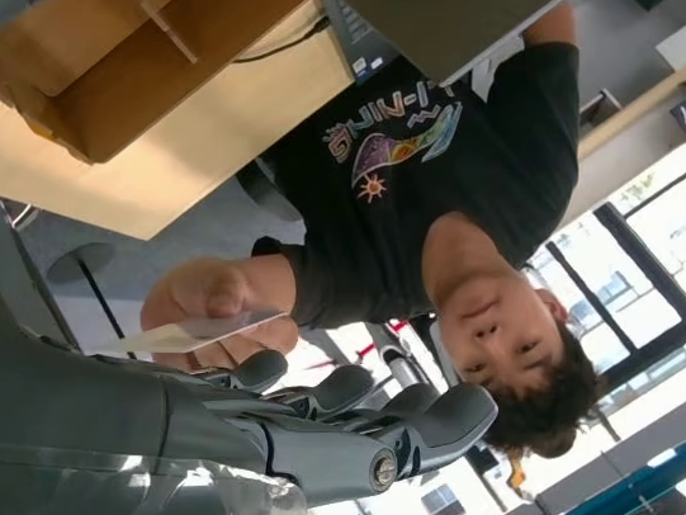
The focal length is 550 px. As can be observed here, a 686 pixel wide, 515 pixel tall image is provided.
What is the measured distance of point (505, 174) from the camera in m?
0.776

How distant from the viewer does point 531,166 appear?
2.531 ft

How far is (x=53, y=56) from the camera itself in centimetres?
34.6

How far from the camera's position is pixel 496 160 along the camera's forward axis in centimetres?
77.6

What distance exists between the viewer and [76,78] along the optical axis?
362mm

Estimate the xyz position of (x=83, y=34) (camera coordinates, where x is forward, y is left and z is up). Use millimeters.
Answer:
(346, 167, 143)

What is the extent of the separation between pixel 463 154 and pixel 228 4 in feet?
1.619

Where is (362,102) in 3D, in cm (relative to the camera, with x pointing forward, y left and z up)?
(80.7, -2.7, 22.8)

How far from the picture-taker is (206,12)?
13.82 inches

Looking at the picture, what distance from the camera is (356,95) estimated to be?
807 mm

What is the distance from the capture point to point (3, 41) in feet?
1.068

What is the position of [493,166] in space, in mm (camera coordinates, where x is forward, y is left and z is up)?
(776, -211, 127)

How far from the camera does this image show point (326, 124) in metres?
0.827
